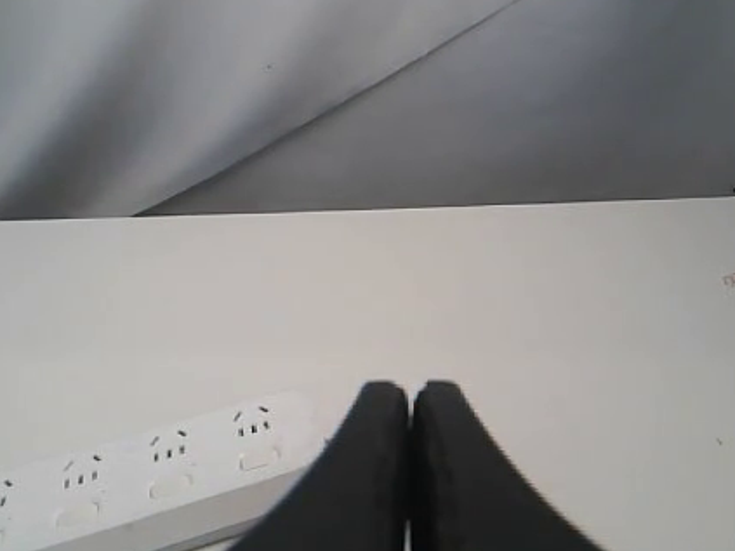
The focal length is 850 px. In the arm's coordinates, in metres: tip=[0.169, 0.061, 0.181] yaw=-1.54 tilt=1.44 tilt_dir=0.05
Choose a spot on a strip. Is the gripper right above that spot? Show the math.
Strip: at (72, 501)
Going straight down, the gripper lands: below the picture
Error right in the picture ≈ -0.181 m
Error up in the picture ≈ 0.213 m
Picture right, in the arm's axes = (cos(yaw), sin(yaw)) = (cos(-1.54), sin(-1.54)) = (0.031, -1.000)
Picture up, in the arm's axes = (-sin(yaw), cos(yaw)) = (1.000, 0.031)
Move = error right · picture right + error up · picture up = -0.181 · (0.031, -1.000) + 0.213 · (1.000, 0.031) = (0.207, 0.188) m
Goal = tip + move = (0.169, 0.061) + (0.207, 0.188) = (0.376, 0.249) m
Length of the move = √(0.207² + 0.188²) = 0.280 m
Lined up (within 0.02 m)? 0.280 ≥ 0.02, so no
